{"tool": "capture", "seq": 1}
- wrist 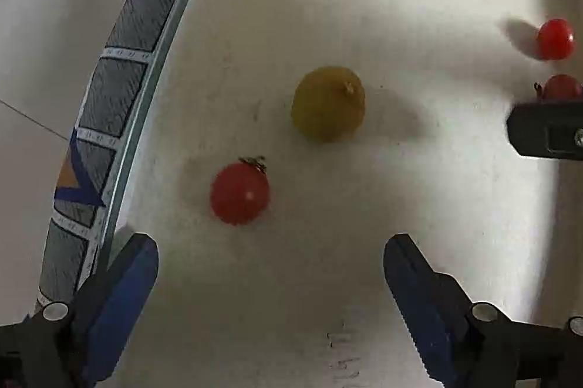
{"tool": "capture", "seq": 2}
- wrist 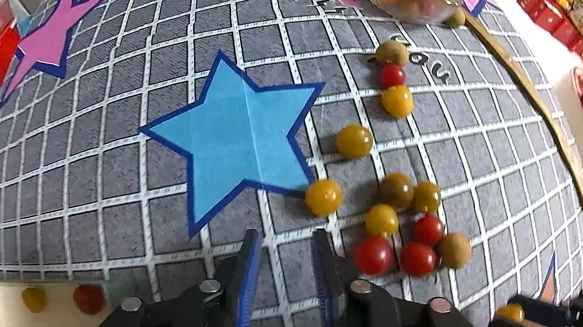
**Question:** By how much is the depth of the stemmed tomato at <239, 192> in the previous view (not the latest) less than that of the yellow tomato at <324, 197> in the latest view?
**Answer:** 2.4 centimeters

